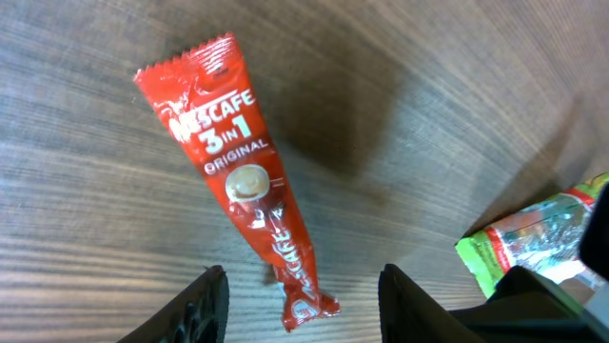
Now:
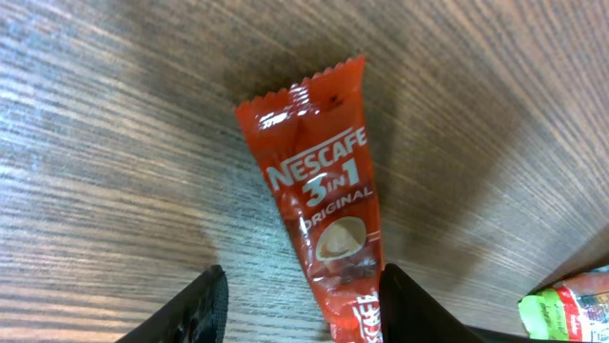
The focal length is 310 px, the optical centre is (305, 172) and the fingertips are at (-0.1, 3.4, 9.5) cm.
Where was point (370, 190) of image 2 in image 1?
[265, 142]
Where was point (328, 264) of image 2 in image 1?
[243, 205]
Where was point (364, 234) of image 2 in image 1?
[268, 180]
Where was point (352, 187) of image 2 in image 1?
[247, 139]
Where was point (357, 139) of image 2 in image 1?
[243, 100]
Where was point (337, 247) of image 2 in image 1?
[247, 189]
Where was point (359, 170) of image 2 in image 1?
[249, 125]
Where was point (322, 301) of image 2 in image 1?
[250, 238]
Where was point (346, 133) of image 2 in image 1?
[232, 95]
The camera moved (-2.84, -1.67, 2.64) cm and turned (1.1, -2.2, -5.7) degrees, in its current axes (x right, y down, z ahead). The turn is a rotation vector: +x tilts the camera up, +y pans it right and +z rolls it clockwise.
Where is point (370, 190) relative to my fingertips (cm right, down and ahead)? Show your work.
Match in image 1: (265, 142)
Lens distortion: small
Corrected for the turn = (265, 142) rotated by (-1.1, 2.2, 5.7) degrees = (280, 145)
Shift in x = 280 − 370 = -90 px
Pixels from centre = 280 − 305 = -25 px
Depth = (focal length × move right − pixels from centre × move ahead) ÷ shift = (310 × (-2.84) − (-25) × 2.64) ÷ (-90) = (-880.4 − (-66)) ÷ (-90) = -814.4 ÷ (-90) = 9.0 cm
Right of the camera = (x − centre x) × depth ÷ focal length = (370 − 305) × 9.0 ÷ 310 = 1.9 cm
Down from the camera = (y − centre y) × depth ÷ focal length = (190 − 172) × 9.0 ÷ 310 = 0.5 cm
From the fingertips = (right, down, depth) − fingertips = (1.9, 0.5, 9.0) − (-0.1, 3.4, 9.5) = (2.0, -2.9, -0.5) cm
Would closing now pinch that exact spot? no
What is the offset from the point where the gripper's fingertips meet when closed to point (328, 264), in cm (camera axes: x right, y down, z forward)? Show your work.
Match in image 1: (243, 205)
Lens distortion: small
Corrected for the turn = (243, 205) rotated by (-1.1, 2.2, 5.7) degrees = (252, 205)
Shift in x = 252 − 328 = -76 px
Pixels from centre = 252 − 305 = -53 px
Depth = (focal length × move right − pixels from centre × move ahead) ÷ shift = (310 × (-2.84) − (-53) × 2.64) ÷ (-76) = (-880.4 − (-139.92)) ÷ (-76) = -740.48 ÷ (-76) = 9.7 cm
Right of the camera = (x − centre x) × depth ÷ focal length = (328 − 305) × 9.7 ÷ 310 = 0.7 cm
Down from the camera = (y − centre y) × depth ÷ focal length = (264 − 172) × 9.7 ÷ 310 = 2.9 cm
From the fingertips = (right, down, depth) − fingertips = (0.7, 2.9, 9.7) − (-0.1, 3.4, 9.5) = (0.8, -0.5, 0.2) cm
Would closing now pinch that exact spot? yes
